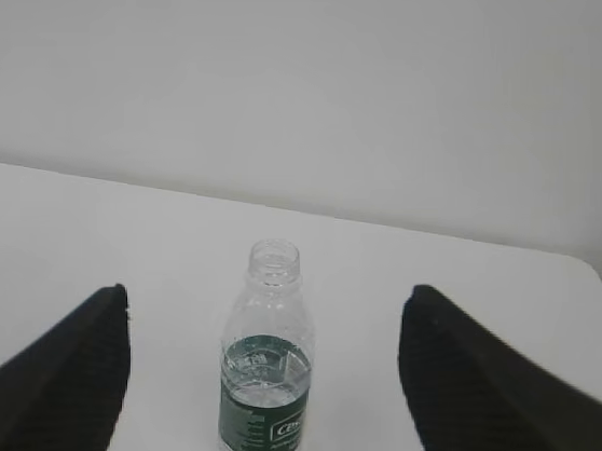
What's the z-distance of the green label at (261,434) from the camera? [m]
approx. 0.337 metres
How far must the jaws travel forward to reach the level of the bottle? [m]
approx. 0.155 metres
How far apart sideways are the gripper tips and the bottle, and in what direction? [m]
0.006 metres to the right
